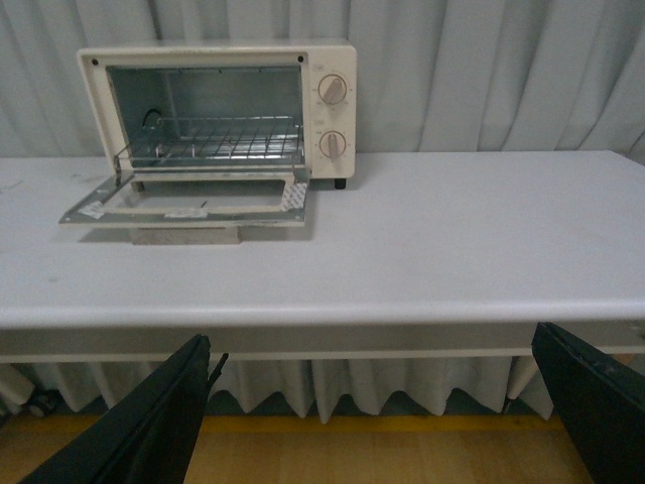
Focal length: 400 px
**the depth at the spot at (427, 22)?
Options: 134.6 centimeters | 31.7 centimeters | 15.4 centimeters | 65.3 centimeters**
65.3 centimeters

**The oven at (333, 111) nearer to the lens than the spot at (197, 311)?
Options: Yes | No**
No

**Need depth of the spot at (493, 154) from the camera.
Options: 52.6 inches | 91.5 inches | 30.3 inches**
30.3 inches

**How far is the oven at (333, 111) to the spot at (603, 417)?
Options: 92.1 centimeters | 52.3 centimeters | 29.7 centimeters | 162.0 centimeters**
52.3 centimeters

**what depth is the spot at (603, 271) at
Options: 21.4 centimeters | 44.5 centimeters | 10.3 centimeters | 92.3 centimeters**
44.5 centimeters

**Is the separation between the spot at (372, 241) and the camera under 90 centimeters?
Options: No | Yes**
Yes

